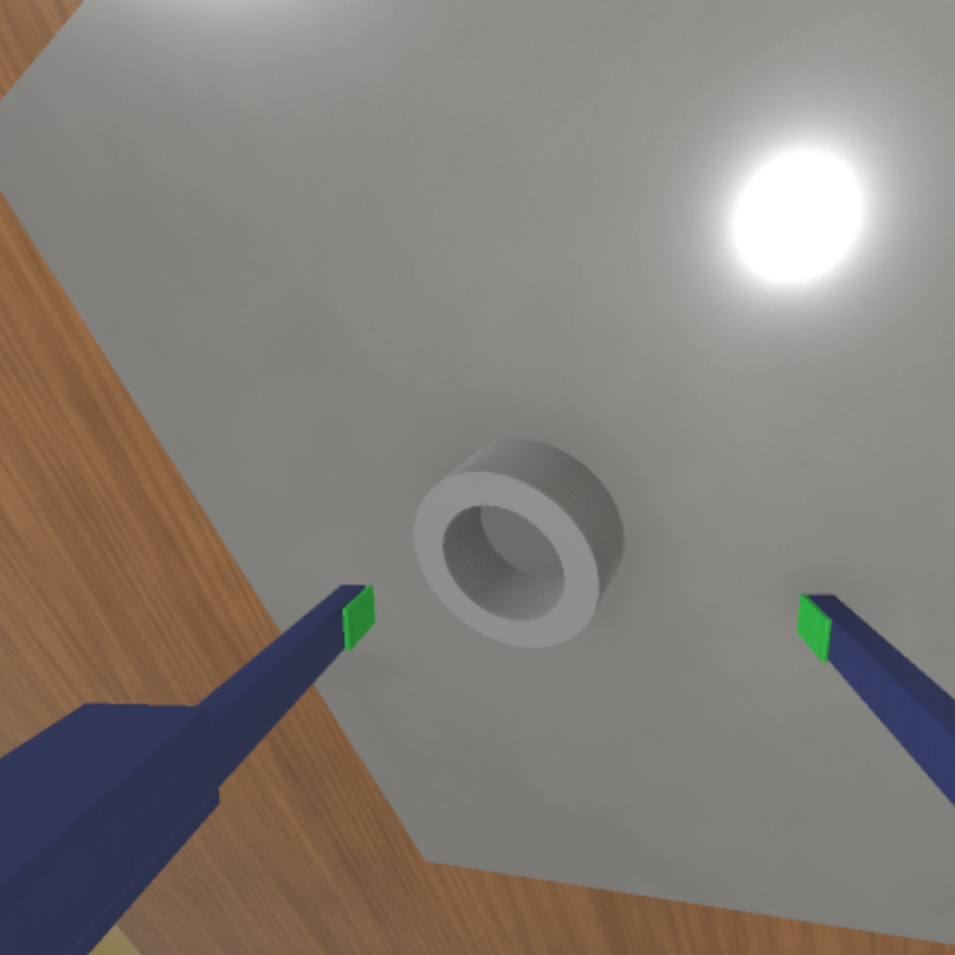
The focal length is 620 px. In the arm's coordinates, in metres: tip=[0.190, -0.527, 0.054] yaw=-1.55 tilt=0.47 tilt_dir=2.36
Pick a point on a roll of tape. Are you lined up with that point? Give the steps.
Roll of tape: at (488, 575)
Going straight down, the gripper lands at: (587, 602)
Error right in the picture ≈ -0.031 m
Error up in the picture ≈ -0.008 m, ignoring height (the point only appears above the landing spot because of the viewpoint)
Picture right, in the arm's axes = (cos(yaw), sin(yaw)) = (cos(-1.55), sin(-1.55)) = (0.021, -1.000)
Picture up, in the arm's axes = (-sin(yaw), cos(yaw)) = (1.000, 0.021)
Move = error right × picture right + error up × picture up = -0.031 × (0.021, -1.000) + (-0.008) × (1.000, 0.021) = (-0.009, 0.031) m
Goal = tip + move = (0.190, -0.527) + (-0.009, 0.031) = (0.181, -0.496) m
Length of the move = √((-0.009)² + 0.031²) = 0.032 m
Lined up (within 0.02 m)? 0.032 ≥ 0.02, so no
